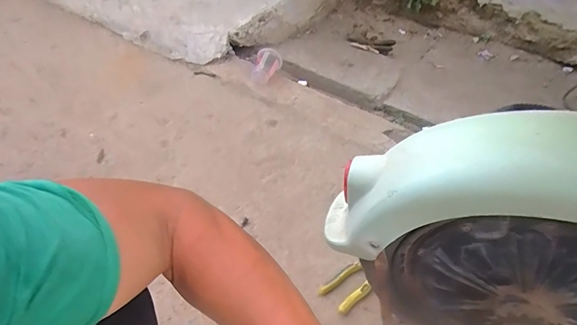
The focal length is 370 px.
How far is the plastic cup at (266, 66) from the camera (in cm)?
122.5
